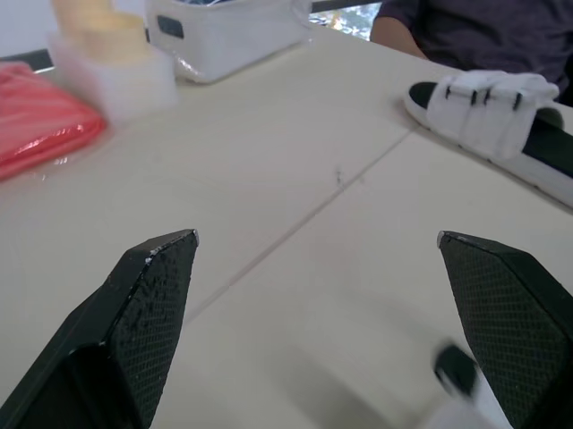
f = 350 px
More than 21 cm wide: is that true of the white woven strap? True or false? false
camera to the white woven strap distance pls 34.6 cm
